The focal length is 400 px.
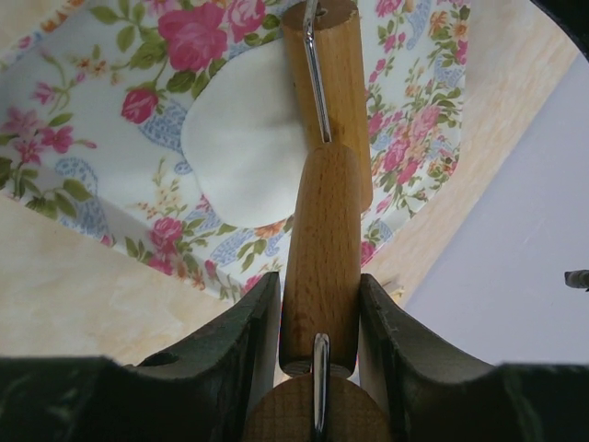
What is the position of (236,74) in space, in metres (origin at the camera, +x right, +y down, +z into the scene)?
(-0.023, -0.059, 0.164)

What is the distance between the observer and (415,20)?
0.22 meters

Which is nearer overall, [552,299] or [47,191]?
[47,191]

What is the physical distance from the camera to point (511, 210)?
1.738 ft

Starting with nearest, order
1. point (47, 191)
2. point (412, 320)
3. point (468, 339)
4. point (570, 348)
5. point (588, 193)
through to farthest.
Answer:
point (412, 320), point (47, 191), point (588, 193), point (570, 348), point (468, 339)

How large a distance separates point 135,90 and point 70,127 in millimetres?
24

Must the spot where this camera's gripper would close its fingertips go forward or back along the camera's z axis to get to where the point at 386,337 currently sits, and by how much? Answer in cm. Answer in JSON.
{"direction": "back", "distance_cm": 6.5}

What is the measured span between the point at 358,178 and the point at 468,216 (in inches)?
18.45

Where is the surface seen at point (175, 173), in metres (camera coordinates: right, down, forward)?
(-0.051, -0.021, 0.178)

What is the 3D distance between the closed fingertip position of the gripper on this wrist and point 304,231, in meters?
0.02

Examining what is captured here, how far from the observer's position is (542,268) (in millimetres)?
511

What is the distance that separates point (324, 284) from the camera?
124 mm

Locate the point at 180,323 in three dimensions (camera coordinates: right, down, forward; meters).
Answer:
(-0.071, 0.065, 0.256)

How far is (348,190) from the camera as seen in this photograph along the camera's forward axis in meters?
0.15

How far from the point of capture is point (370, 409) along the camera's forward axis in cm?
8.0

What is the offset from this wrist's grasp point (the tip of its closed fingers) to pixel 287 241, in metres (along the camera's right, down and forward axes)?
(-0.013, -0.007, 0.127)

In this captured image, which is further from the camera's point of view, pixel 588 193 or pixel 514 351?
pixel 514 351

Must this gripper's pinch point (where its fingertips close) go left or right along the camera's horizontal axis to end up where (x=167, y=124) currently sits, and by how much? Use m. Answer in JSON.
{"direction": "left", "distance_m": 0.058}

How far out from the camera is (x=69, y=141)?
0.458 ft

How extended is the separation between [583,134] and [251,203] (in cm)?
45.4

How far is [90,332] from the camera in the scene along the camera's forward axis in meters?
0.21

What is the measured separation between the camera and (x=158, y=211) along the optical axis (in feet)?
0.61

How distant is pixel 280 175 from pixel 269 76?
0.06 metres

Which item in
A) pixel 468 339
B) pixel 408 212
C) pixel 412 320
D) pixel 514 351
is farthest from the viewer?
pixel 468 339

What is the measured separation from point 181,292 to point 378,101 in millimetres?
164

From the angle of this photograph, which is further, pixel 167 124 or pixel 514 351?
pixel 514 351

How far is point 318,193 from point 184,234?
0.285ft
